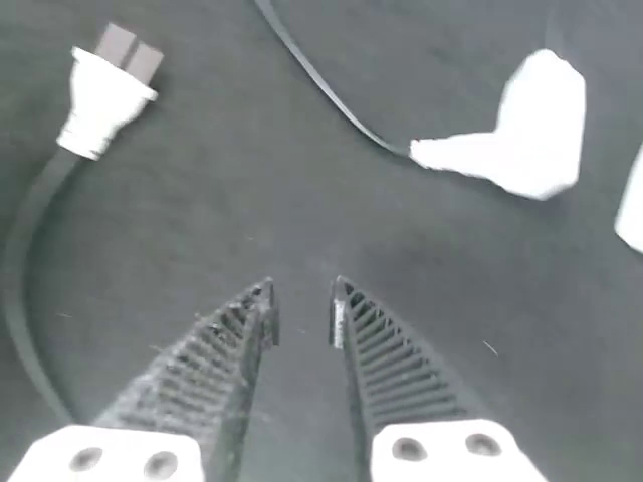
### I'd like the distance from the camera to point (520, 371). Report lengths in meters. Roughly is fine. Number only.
0.20

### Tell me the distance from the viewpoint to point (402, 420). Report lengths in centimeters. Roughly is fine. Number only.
8

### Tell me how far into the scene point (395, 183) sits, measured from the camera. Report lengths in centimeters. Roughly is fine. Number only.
20

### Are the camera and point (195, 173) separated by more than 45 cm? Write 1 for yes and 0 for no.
0

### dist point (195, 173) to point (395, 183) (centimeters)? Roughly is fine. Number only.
9

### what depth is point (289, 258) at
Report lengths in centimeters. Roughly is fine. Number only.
19

